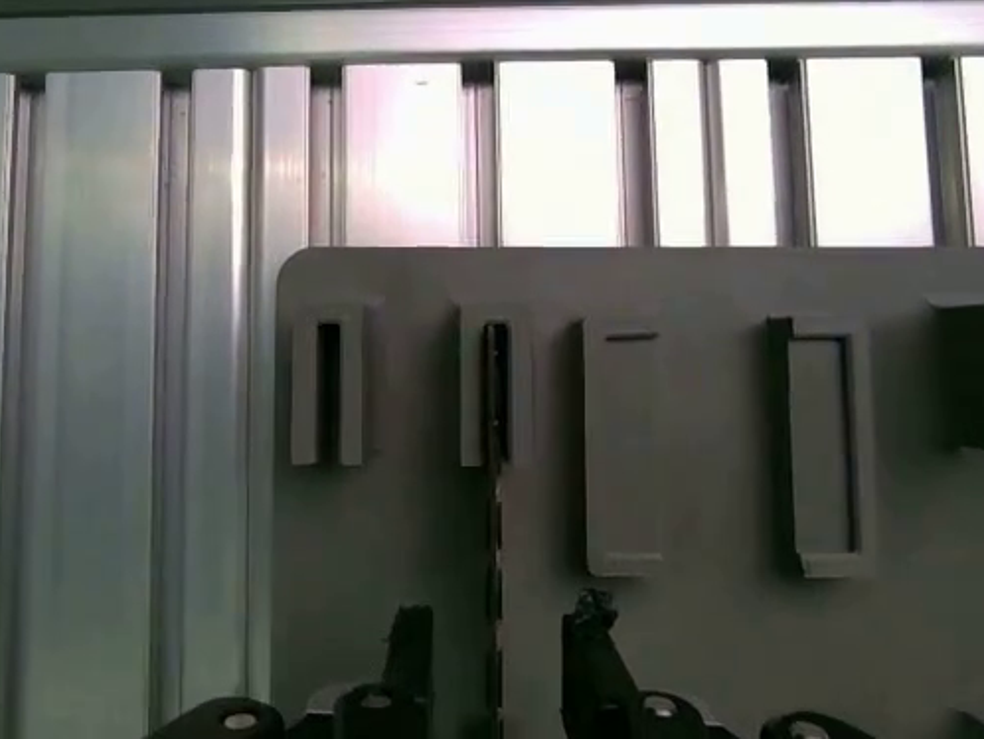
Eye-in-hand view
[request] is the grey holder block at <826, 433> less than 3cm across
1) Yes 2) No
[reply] 1
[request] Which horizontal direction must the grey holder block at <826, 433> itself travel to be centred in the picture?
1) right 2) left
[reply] 2
